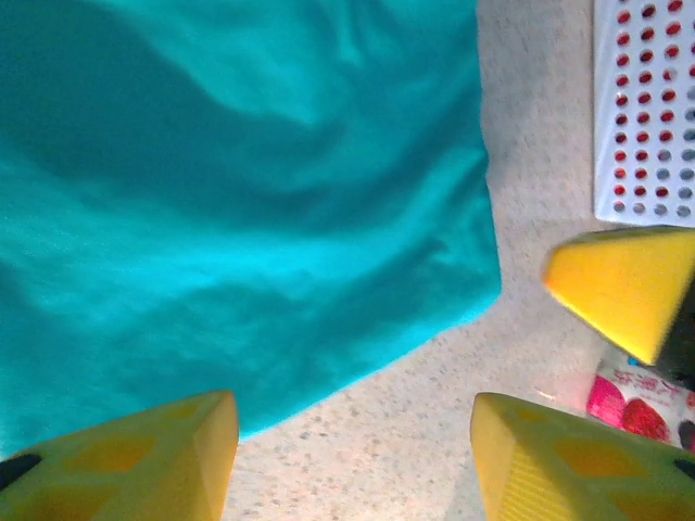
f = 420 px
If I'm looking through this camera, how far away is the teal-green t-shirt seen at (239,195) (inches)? The z-distance from the camera to the teal-green t-shirt seen at (239,195) is 5.9 inches.
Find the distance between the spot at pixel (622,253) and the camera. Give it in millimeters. From the lens, the spot at pixel (622,253) is about 160 millimeters away.
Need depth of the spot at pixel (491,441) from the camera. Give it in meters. The depth of the spot at pixel (491,441) is 0.082 meters.
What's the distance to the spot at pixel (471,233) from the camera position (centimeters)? The estimated depth of the spot at pixel (471,233) from the camera is 21.9 centimeters.
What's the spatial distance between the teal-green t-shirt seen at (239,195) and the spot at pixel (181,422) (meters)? A string stretched from the teal-green t-shirt seen at (239,195) to the spot at pixel (181,422) would measure 0.091 meters.
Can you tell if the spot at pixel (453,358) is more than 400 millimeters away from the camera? No.
